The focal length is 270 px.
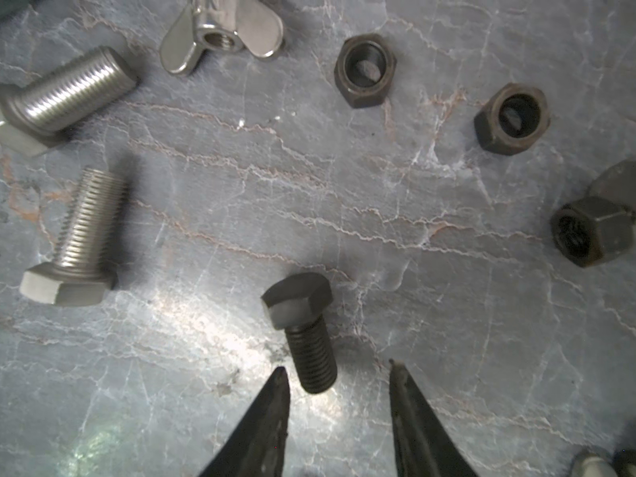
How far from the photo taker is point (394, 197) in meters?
0.108

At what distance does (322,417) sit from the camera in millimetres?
120

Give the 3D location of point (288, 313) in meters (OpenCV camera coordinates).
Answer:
(-0.010, 0.025, 0.097)

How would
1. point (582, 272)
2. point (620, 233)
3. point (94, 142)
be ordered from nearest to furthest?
1. point (620, 233)
2. point (582, 272)
3. point (94, 142)

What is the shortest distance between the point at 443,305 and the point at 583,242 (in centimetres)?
5.2

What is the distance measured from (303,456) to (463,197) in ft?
0.409

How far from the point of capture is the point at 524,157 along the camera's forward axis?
100 millimetres

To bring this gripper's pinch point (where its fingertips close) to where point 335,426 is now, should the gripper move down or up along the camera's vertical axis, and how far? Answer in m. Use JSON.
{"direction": "down", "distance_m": 0.029}

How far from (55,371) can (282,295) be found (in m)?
0.118

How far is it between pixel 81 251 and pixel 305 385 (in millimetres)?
99

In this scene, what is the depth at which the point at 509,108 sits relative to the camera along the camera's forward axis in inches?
3.79

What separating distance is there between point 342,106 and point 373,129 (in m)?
0.016

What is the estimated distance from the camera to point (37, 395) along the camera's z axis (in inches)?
5.39

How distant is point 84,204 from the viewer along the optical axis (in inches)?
4.31

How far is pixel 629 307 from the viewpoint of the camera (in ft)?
0.325

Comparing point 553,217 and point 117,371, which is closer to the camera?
point 553,217

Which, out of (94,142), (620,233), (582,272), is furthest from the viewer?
(94,142)

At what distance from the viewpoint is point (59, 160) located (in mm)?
126

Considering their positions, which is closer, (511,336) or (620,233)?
(620,233)

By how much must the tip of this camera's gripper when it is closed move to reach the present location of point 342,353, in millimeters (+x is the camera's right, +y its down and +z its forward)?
(5, -1, 20)

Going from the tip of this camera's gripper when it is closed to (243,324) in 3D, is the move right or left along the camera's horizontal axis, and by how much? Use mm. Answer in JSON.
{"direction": "left", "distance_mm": 38}

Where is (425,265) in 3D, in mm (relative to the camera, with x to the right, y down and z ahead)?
(45, 10, 108)

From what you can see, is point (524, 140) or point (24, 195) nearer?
point (524, 140)

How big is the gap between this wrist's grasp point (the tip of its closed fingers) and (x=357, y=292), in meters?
0.033

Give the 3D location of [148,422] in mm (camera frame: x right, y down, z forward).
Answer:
(-76, 78, 131)

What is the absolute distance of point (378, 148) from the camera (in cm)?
10.7

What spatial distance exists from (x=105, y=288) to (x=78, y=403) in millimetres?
61
